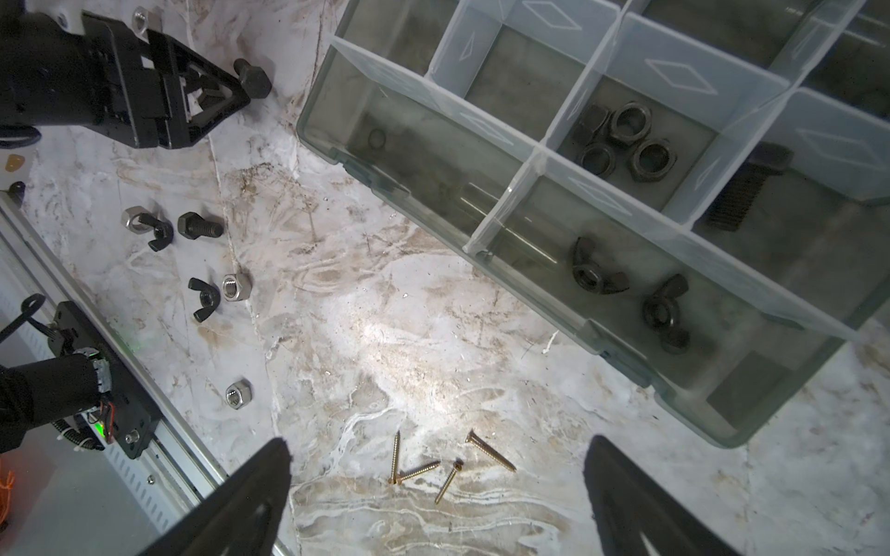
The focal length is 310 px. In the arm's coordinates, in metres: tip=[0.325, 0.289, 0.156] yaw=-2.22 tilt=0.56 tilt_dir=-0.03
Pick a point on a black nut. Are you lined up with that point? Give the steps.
Black nut: pixel (653, 157)
Where the gripper would land: (501, 347)
Gap right in the picture ≈ 0.088 m
Gap up in the picture ≈ 0.112 m
Picture right, in the arm's axes = (cos(yaw), sin(yaw)) = (cos(-2.22), sin(-2.22)) = (-0.605, -0.797)
Picture up, in the arm's axes = (-sin(yaw), cos(yaw)) = (0.797, -0.605)
Move = gap right × picture right + gap up × picture up = 0.088 × (-0.605, -0.797) + 0.112 × (0.797, -0.605) = (0.036, -0.138) m
Goal = tip + move = (0.325, 0.289) + (0.036, -0.138) = (0.361, 0.151) m
Length of the move = √(0.036² + (-0.138)²) = 0.143 m
Lined up (within 0.02 m)? 0.143 ≥ 0.02, so no
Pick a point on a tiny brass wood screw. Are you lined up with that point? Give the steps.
Tiny brass wood screw: pixel (474, 439)
Where the gripper would land: (501, 347)
Gap right in the picture ≈ -0.020 m
Gap up in the picture ≈ -0.066 m
Picture right, in the arm's axes = (cos(yaw), sin(yaw)) = (cos(-2.22), sin(-2.22)) = (-0.605, -0.797)
Picture up, in the arm's axes = (-sin(yaw), cos(yaw)) = (0.797, -0.605)
Move = gap right × picture right + gap up × picture up = -0.020 × (-0.605, -0.797) + (-0.066) × (0.797, -0.605) = (-0.041, 0.056) m
Goal = tip + move = (0.325, 0.289) + (-0.041, 0.056) = (0.284, 0.345) m
Length of the move = √((-0.041)² + 0.056²) = 0.069 m
Lined up (within 0.02 m)? 0.069 ≥ 0.02, so no
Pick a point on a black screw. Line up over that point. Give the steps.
Black screw: pixel (193, 226)
Where the gripper would land: (501, 347)
Gap right in the picture ≈ -0.284 m
Gap up in the picture ≈ 0.091 m
Picture right, in the arm's axes = (cos(yaw), sin(yaw)) = (cos(-2.22), sin(-2.22)) = (-0.605, -0.797)
Picture up, in the arm's axes = (-sin(yaw), cos(yaw)) = (0.797, -0.605)
Move = gap right × picture right + gap up × picture up = -0.284 × (-0.605, -0.797) + 0.091 × (0.797, -0.605) = (0.244, 0.171) m
Goal = tip + move = (0.325, 0.289) + (0.244, 0.171) = (0.569, 0.460) m
Length of the move = √(0.244² + 0.171²) = 0.298 m
Already lined up (within 0.02 m)? 0.298 ≥ 0.02, so no
